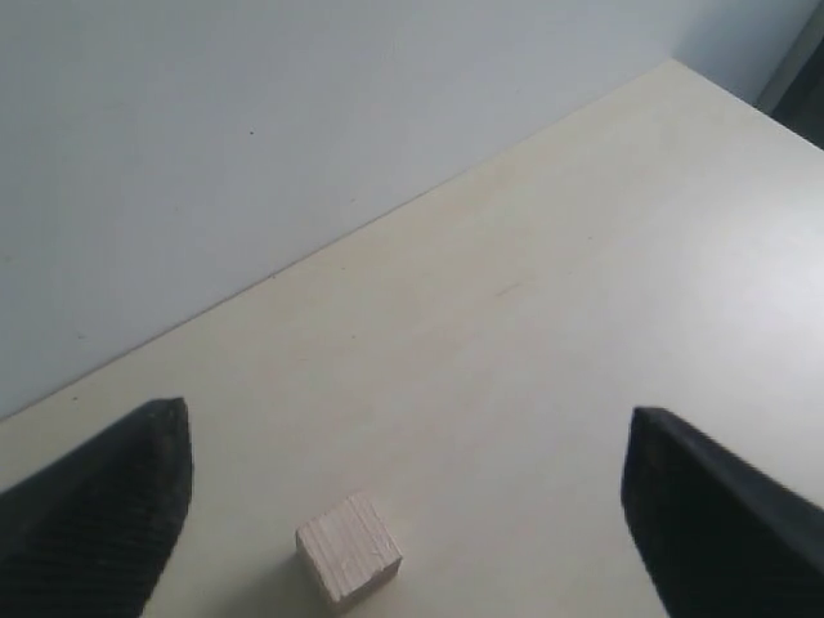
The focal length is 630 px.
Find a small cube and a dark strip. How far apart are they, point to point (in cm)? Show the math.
Small cube: pixel (349, 549), depth ≈ 38.8 cm
Dark strip: pixel (804, 79), depth ≈ 121.5 cm
Difference in the image plane ≈ 95.6 cm
Depth difference = 121.5 − 38.8 = 82.7 cm
Distance = √(difference in the image plane² + depth difference²) = √(95.6² + 82.7²) = 126.4 cm
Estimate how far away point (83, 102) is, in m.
0.333
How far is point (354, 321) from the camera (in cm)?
54.2
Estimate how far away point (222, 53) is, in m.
0.369
